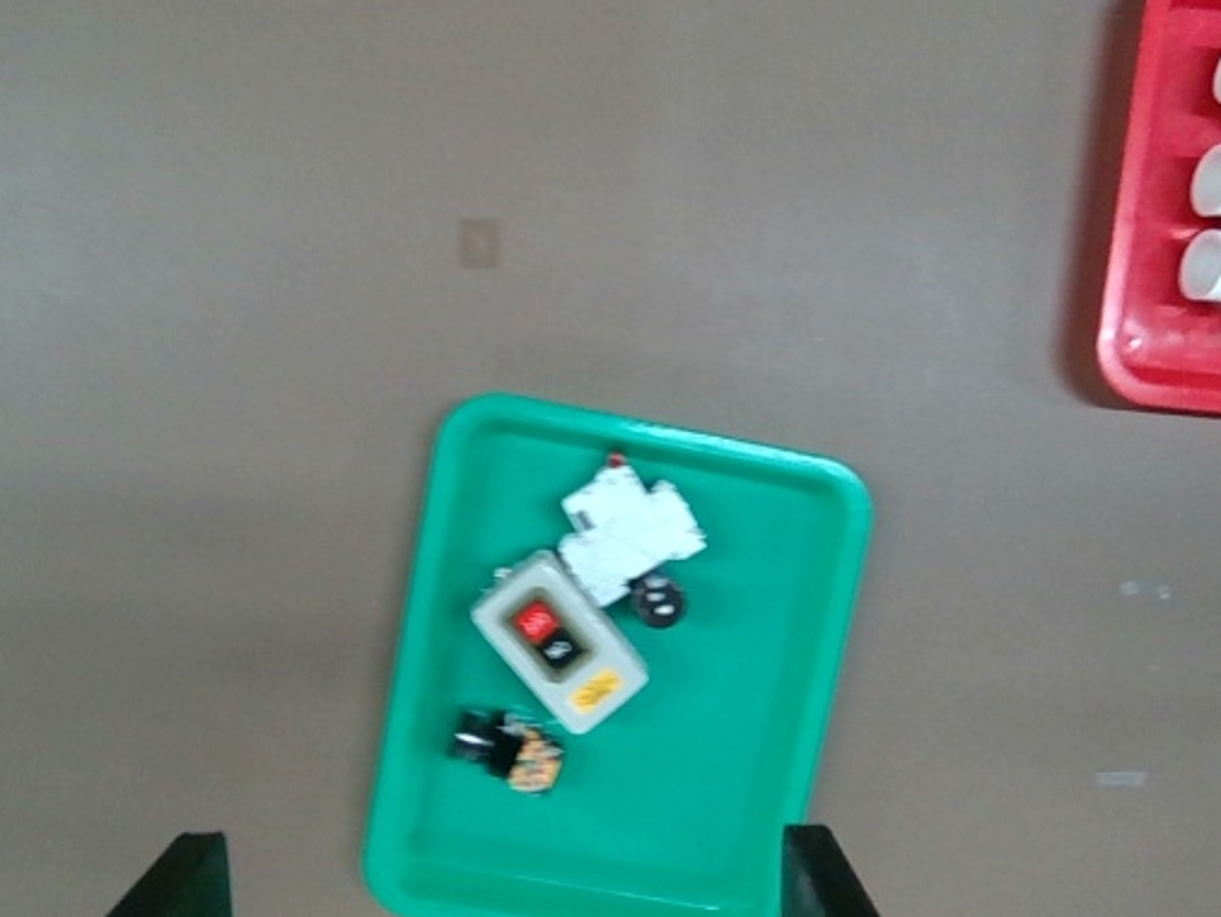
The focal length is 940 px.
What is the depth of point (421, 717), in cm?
57.8
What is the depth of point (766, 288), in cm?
56.7
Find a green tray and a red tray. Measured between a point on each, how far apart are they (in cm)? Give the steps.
Green tray: pixel (650, 855), depth ≈ 60.6 cm
Red tray: pixel (1171, 351), depth ≈ 57.5 cm
Gap in the image plane ≈ 45.6 cm
Depth gap = 60.6 − 57.5 = 3.1 cm
Distance = √(gap in the image plane² + depth gap²) = √(45.6² + 3.1²) = 45.7 cm
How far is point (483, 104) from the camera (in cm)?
55.2
